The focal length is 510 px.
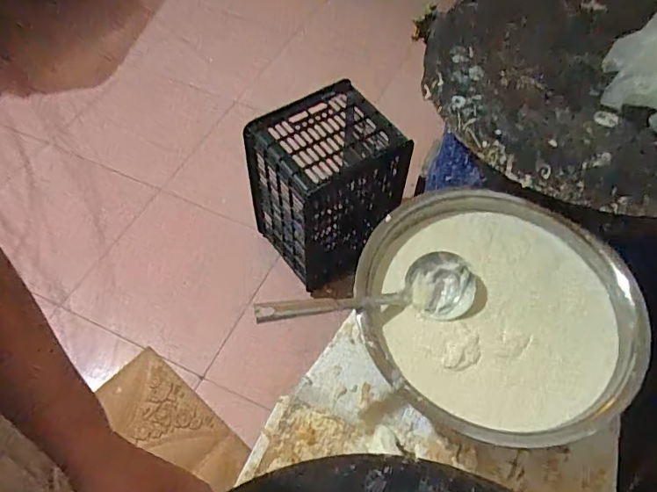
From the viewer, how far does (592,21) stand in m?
1.08

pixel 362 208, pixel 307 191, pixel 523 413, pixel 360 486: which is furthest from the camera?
pixel 362 208

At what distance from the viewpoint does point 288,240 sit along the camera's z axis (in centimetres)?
148.8

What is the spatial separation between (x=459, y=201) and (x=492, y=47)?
429mm

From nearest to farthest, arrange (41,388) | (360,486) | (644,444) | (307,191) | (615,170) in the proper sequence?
(41,388)
(360,486)
(615,170)
(644,444)
(307,191)

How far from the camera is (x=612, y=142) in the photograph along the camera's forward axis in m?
0.82

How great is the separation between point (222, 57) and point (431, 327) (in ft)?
3.30

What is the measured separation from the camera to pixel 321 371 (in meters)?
0.84

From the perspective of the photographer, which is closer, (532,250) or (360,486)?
(360,486)

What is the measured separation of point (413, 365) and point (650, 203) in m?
0.47

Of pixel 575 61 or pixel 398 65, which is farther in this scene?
pixel 398 65

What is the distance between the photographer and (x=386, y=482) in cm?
47.9

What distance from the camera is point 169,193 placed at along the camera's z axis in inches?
65.88

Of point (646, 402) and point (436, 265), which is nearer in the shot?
point (436, 265)

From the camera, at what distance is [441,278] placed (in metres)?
0.82

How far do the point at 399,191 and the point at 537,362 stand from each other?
782mm

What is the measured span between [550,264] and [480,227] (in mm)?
125

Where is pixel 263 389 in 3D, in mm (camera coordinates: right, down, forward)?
(-178, 395, 1407)

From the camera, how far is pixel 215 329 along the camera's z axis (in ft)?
4.94

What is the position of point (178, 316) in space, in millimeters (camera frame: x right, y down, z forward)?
(-444, 209, 1515)

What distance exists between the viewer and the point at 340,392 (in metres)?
0.81

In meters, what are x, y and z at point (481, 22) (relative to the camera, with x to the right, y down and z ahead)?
(0.308, -0.449, 1.027)

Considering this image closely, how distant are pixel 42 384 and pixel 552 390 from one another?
0.62 m
